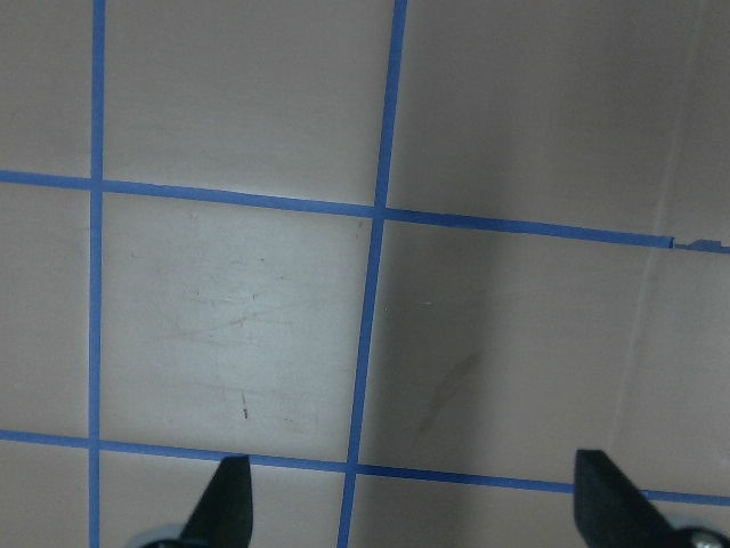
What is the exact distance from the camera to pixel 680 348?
47.2 centimetres

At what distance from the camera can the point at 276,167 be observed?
441 millimetres

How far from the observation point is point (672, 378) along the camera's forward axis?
478 millimetres

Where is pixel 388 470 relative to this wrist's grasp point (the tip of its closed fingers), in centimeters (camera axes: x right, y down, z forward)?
(0.7, 12.5, 33.5)

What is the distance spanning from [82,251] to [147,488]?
22.9 cm

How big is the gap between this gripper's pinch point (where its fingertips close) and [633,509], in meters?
0.07

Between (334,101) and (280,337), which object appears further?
(280,337)

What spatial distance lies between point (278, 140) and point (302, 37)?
0.273 feet

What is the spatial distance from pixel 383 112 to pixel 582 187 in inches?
7.00

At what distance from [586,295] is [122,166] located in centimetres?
41.1

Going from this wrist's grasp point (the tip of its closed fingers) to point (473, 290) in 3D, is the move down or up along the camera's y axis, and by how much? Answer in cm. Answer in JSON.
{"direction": "up", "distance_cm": 4.5}

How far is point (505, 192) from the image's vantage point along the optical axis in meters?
0.45

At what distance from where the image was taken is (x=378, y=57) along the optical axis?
42.4cm

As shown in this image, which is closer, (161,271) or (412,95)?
(412,95)

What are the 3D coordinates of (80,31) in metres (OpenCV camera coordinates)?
(-0.230, -0.195, 0.421)

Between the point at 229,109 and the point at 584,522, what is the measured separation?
39.4cm

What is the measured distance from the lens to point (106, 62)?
426mm

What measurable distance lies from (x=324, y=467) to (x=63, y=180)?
34.1 cm

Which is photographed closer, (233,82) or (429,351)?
(233,82)

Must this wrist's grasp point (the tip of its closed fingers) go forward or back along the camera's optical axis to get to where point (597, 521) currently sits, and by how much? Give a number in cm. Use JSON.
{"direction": "back", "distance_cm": 3.0}

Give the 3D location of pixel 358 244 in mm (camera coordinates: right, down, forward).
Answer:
(-8, -27, 454)

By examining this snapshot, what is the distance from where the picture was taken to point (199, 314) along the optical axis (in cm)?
46.6

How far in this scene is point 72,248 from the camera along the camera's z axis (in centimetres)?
45.5

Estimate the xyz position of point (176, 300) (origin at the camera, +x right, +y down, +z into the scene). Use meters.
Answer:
(-0.168, 0.022, 0.464)

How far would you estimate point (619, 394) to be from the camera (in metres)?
0.48
